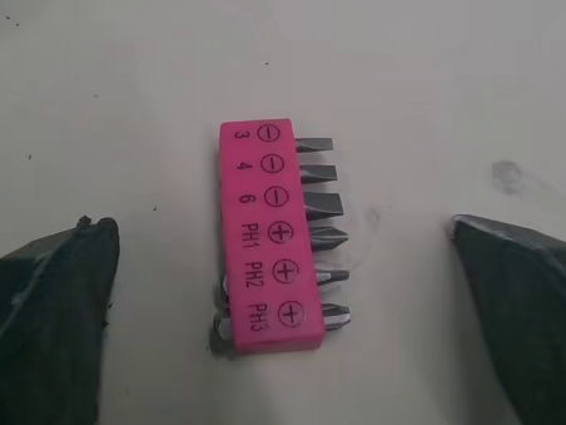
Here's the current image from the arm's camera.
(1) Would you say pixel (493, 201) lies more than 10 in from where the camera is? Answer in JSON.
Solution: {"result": false}
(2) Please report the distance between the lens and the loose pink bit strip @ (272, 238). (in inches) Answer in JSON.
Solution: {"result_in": 3.6}
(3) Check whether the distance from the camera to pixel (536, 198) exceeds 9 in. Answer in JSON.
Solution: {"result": false}
